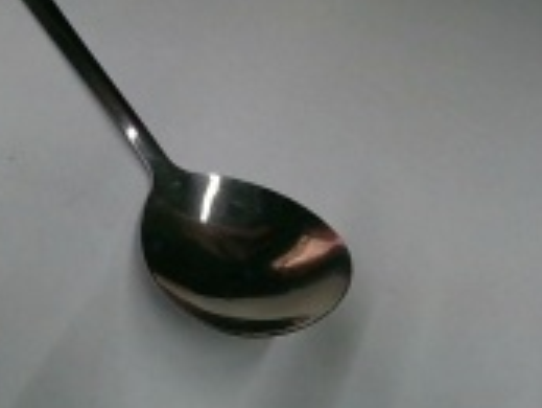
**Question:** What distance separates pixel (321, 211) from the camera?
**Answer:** Close to 16.4 centimetres.

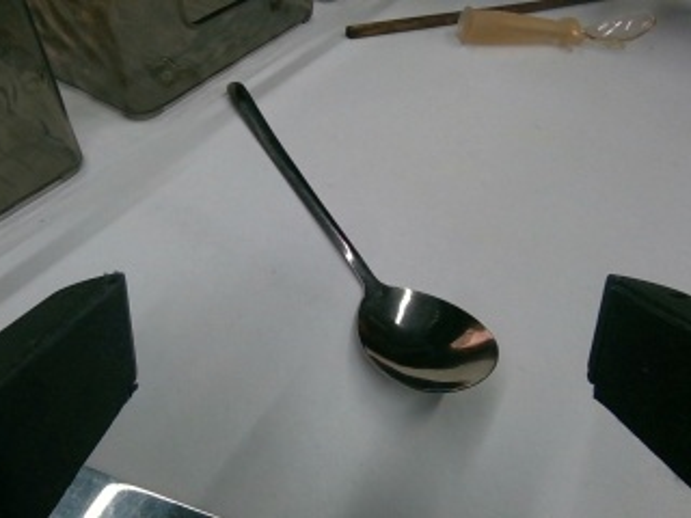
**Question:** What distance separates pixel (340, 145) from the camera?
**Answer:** Close to 21.9 centimetres.

